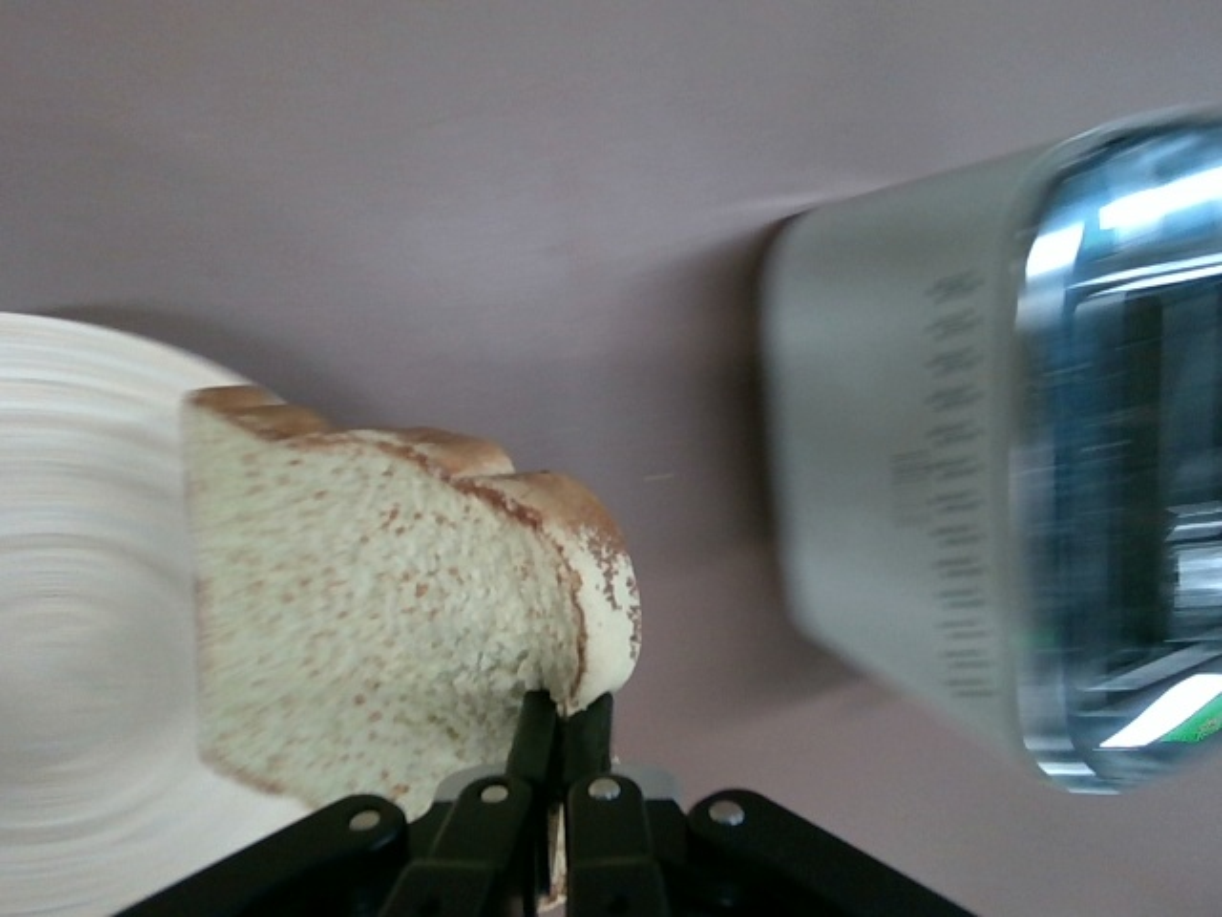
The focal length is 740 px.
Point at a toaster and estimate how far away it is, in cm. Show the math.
Pixel: (915, 518)
Opposite edges: (990, 163), (990, 742)
Apparent size = 742 - 163 = 579 px
Physical size ≈ 22.0 cm
Depth = focal length × physical size / apparent size = 740 × 22.0 / 579 = 28.1 cm
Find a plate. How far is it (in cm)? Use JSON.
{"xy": [79, 629], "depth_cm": 30.3}
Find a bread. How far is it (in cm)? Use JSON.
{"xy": [382, 610], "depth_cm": 16.6}
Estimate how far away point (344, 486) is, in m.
0.167
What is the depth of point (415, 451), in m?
0.164
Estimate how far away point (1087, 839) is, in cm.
57.1
